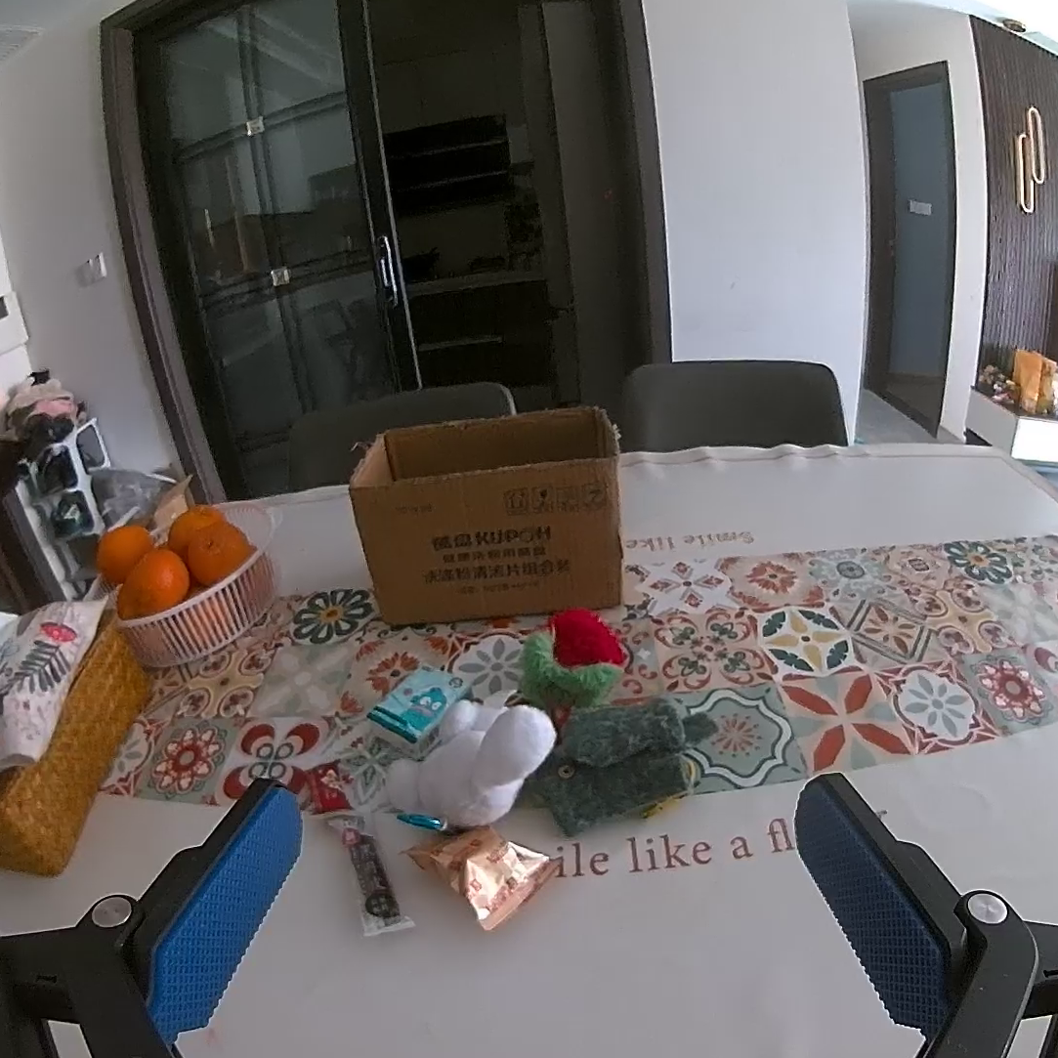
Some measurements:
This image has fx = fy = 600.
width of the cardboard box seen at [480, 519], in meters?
0.226 m

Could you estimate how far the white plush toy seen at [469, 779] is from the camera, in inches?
13.3 in

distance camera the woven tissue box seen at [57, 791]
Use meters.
0.364 m

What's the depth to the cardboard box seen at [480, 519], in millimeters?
503 mm

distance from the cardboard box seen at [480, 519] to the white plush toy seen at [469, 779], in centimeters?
24.0 cm

